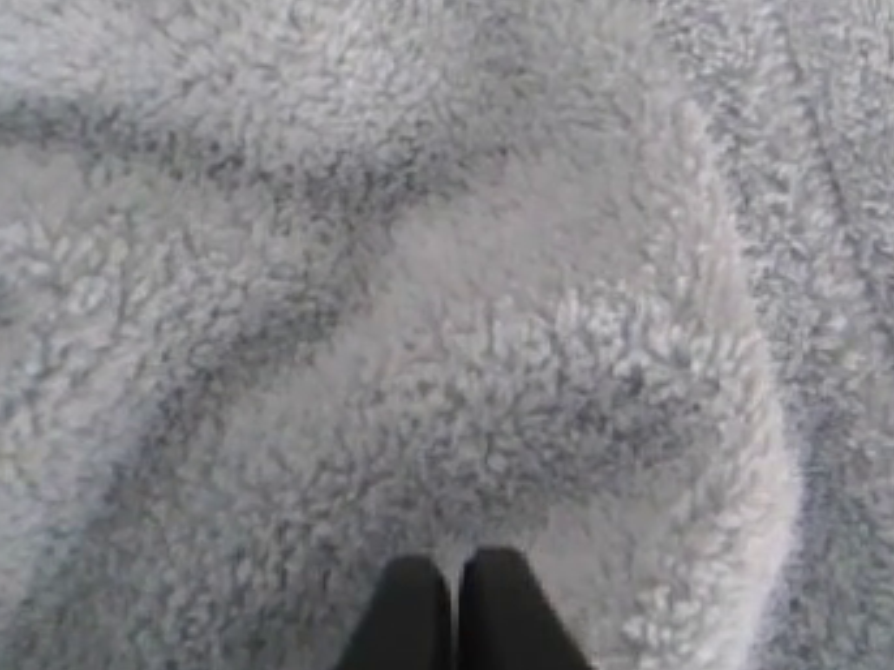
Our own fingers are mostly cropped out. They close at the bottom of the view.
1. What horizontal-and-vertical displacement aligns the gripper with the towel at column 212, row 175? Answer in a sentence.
Slide 3.0 centimetres to the left and 2.9 centimetres up.
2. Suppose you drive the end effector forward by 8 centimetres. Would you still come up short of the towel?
No
